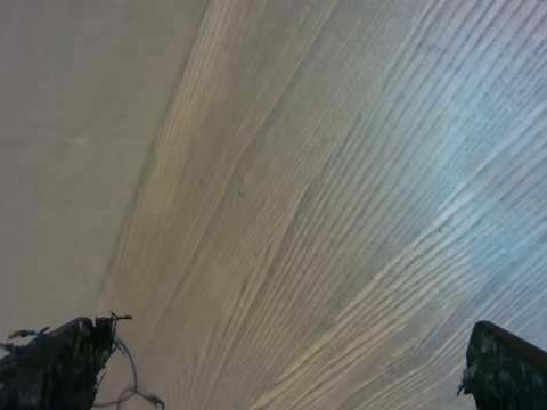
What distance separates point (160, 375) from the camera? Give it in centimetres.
About 67.1 centimetres.
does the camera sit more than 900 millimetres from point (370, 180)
no
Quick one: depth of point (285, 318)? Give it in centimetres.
46.9 centimetres.
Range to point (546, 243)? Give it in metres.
The depth is 0.285 metres.
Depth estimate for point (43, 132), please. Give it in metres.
0.458 metres, roughly.
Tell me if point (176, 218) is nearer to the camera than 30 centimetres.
no
